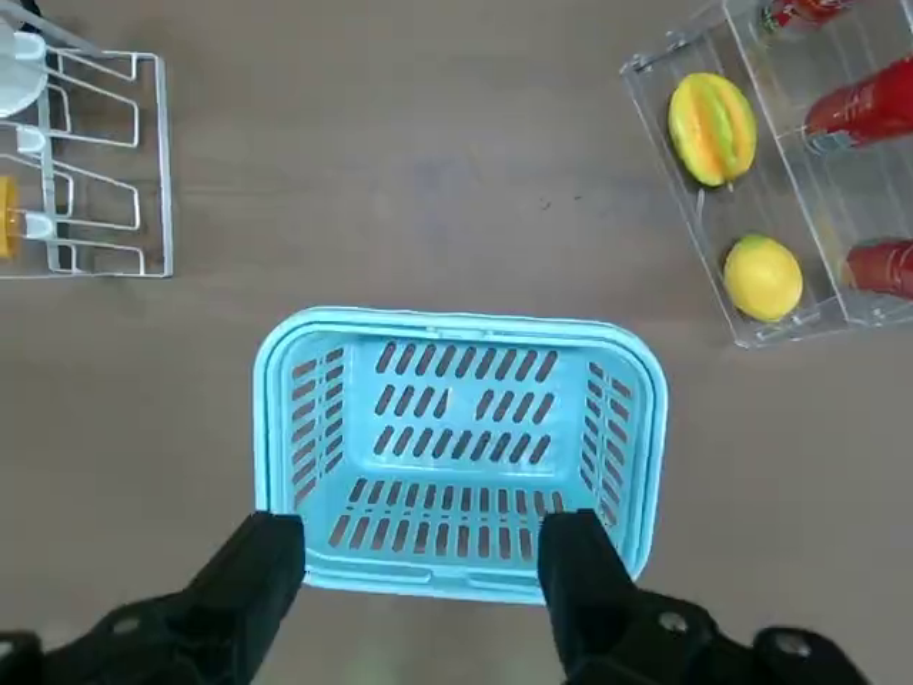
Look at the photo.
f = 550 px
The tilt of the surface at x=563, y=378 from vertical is 85°.
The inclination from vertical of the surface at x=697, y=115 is 67°.
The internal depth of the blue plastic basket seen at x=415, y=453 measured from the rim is 18.1 cm.
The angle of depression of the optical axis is 81°.
